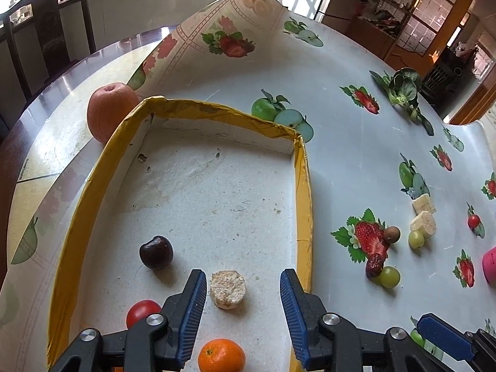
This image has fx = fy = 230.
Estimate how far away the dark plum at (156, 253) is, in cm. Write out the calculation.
Physical size ≈ 2.5 cm
Endpoints: (148, 241), (165, 267)
Size in the image = sqrt((165 - 148)^2 + (267 - 241)^2) = 31 px
Distance = focal length * physical size / size in the image = 230 * 2.5 / 31 = 18.5 cm
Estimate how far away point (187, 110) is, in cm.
23.4
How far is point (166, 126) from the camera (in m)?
0.25
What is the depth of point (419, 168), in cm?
32.9
